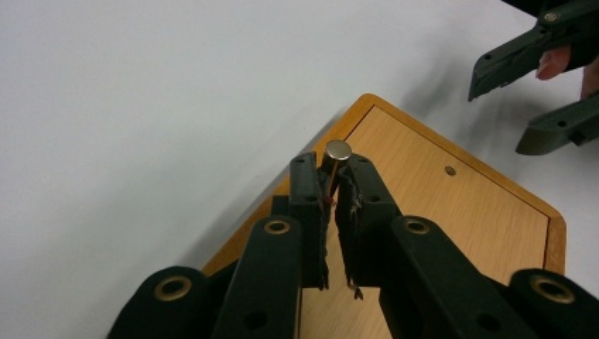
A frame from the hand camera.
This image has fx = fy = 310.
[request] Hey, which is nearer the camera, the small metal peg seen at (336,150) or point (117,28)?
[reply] the small metal peg seen at (336,150)
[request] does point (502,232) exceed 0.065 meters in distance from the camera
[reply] yes
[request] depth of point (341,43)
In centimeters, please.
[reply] 22.9 centimeters
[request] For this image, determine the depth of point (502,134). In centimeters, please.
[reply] 21.2 centimeters
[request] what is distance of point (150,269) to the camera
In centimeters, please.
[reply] 11.5 centimeters
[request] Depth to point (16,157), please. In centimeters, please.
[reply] 12.6 centimeters
